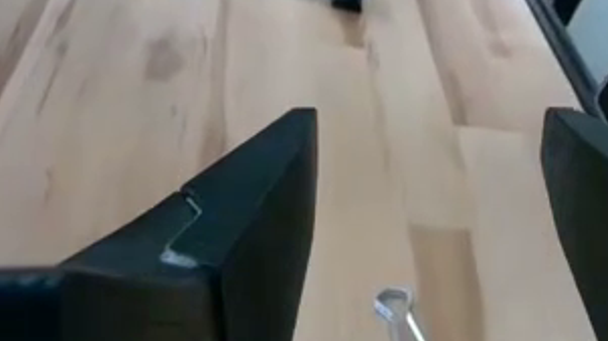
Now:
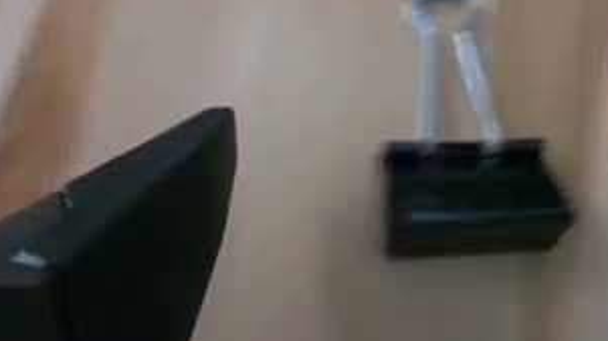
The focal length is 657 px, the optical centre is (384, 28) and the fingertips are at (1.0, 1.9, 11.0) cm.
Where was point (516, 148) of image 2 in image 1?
out of view
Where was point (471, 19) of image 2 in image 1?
[410, 306]
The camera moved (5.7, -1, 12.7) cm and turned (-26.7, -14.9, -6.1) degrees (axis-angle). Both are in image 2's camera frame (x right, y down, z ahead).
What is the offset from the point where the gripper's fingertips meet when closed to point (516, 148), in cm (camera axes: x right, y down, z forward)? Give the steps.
Same point in image 1: out of view, so can't triangulate
Estimated depth ~ 13.2 cm
Right of the camera = (x - centre x) * depth / focal length = (516 - 384) * 13.2 / 657 = 2.7 cm
Down from the camera = (y - centre y) * depth / focal length = (148 - 28) * 13.2 / 657 = 2.4 cm
From the fingertips = (right, down, depth) - fingertips = (2.7, 2.4, 13.2) - (1.0, 1.9, 11.0) = (1.7, 0.5, 2.2) cm
Would the fingertips close on that exact spot? no
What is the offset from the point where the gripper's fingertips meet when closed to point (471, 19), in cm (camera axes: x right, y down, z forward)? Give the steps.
Same point in image 1: (410, 306)
Lens distortion: small
Corrected for the turn = (410, 306) rotated by (26.7, 14.9, 6.1) degrees = (567, -2)
Parallax in x = 567 - 471 = 96 px
Pixels from centre = 567 - 384 = 183 px
Depth = (focal length * move right - pixels from centre * move ahead) / parallax = (657 * 5.7 - 183 * 12.7) / 96 = (3744.9 - 2324.1) / 96 = 1420.8 / 96 = 14.8 cm
Right of the camera = (x - centre x) * depth / focal length = (471 - 384) * 14.8 / 657 = 2.0 cm
Down from the camera = (y - centre y) * depth / focal length = (19 - 28) * 14.8 / 657 = -0.2 cm
From the fingertips = (right, down, depth) - fingertips = (2.0, -0.2, 14.8) - (1.0, 1.9, 11.0) = (1.0, -2.1, 3.8) cm
Would the fingertips close on that exact spot? no
